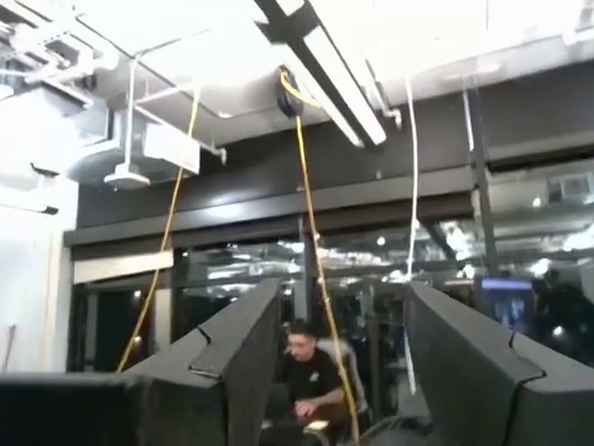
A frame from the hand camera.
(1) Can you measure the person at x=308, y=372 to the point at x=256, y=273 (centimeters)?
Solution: Approximately 124 centimeters.
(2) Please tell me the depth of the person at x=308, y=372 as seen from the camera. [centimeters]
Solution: Approximately 271 centimeters.
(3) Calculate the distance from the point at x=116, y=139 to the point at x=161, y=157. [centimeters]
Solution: Approximately 39 centimeters.
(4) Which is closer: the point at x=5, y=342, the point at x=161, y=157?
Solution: The point at x=161, y=157.
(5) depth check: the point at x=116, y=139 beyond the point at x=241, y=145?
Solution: No.
